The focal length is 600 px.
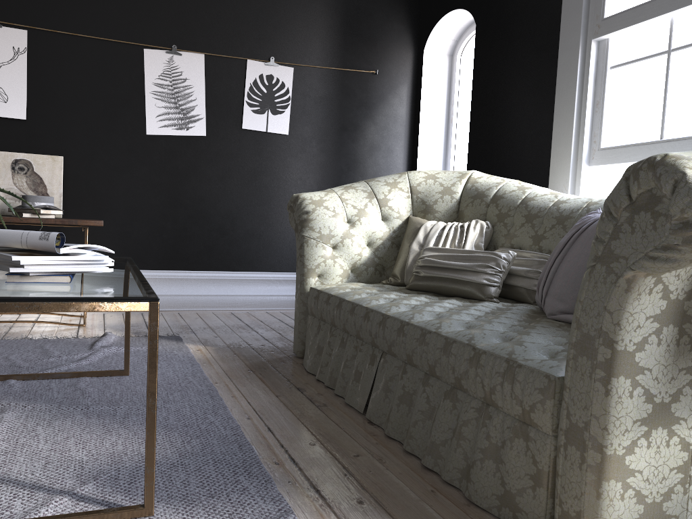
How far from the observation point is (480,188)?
3.43 metres

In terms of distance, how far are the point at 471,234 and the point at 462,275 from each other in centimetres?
48

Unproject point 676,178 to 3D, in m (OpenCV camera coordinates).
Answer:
(0.63, -0.18, 1.14)

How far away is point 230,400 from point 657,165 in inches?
75.4

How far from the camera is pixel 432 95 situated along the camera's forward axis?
5558 millimetres

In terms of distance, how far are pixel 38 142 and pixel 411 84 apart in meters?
3.19

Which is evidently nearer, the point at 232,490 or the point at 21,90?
the point at 232,490

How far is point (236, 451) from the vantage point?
1.97 metres

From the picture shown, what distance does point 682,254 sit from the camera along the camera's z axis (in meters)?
1.16

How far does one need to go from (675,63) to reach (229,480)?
2.91m

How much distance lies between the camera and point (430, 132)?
220 inches

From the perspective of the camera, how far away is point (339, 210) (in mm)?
3443

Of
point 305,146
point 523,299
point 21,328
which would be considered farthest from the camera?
point 305,146

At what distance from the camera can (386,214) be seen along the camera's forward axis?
3523mm

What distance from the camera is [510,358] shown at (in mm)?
1668

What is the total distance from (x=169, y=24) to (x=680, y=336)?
14.8 ft

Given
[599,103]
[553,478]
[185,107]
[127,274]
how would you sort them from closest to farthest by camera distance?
1. [553,478]
2. [127,274]
3. [599,103]
4. [185,107]

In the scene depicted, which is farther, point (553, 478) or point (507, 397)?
point (507, 397)

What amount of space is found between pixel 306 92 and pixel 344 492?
13.5 ft

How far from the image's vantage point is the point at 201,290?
4.99m

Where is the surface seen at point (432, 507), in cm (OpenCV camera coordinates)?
(24, 65, 166)

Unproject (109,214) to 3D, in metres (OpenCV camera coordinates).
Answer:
(-1.85, -0.45, 4.69)

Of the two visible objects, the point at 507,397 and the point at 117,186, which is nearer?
the point at 507,397
